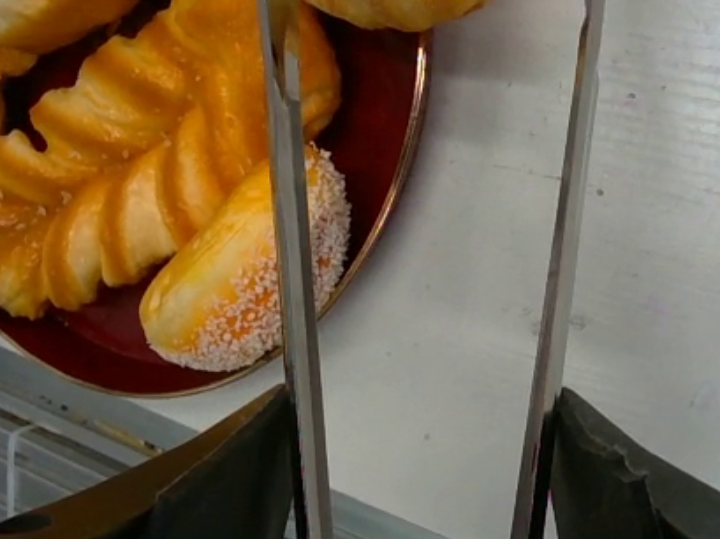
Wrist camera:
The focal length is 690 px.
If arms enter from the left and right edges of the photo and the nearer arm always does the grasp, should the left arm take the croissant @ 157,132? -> Yes.
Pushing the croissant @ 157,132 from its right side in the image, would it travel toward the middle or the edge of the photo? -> The edge.
